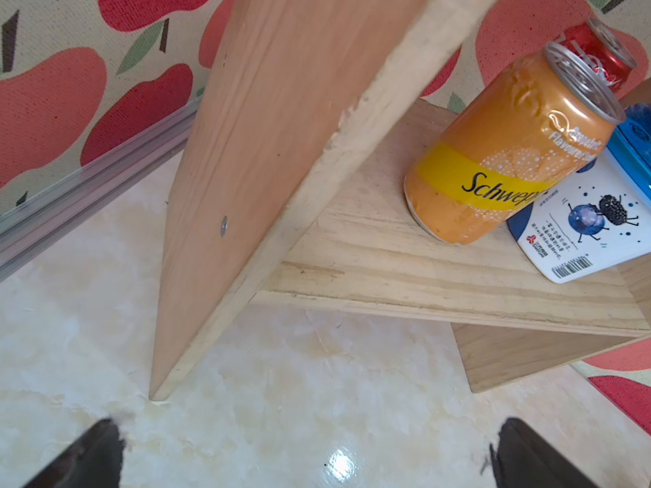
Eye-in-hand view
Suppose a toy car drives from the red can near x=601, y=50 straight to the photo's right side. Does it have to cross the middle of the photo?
No
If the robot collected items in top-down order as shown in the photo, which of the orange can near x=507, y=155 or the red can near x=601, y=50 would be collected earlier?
The red can
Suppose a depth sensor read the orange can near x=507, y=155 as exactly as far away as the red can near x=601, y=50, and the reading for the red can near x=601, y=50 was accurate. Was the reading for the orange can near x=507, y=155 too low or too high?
Too high
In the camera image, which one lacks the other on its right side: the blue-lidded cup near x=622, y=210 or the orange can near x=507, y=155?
The blue-lidded cup
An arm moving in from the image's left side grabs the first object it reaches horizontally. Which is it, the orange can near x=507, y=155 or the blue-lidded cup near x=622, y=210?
The orange can
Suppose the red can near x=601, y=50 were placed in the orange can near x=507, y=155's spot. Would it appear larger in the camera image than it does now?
Yes
